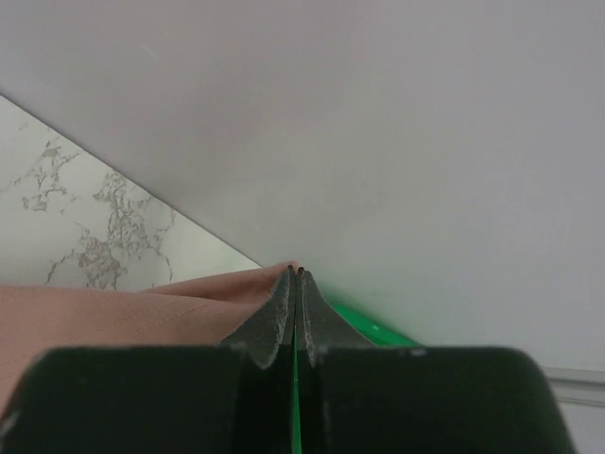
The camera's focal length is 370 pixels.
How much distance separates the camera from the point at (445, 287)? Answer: Looks like 282 millimetres.
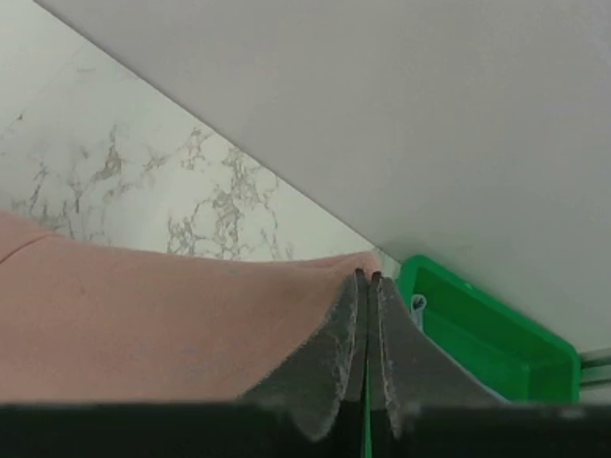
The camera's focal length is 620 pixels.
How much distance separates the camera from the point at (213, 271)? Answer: Looks like 230 millimetres.
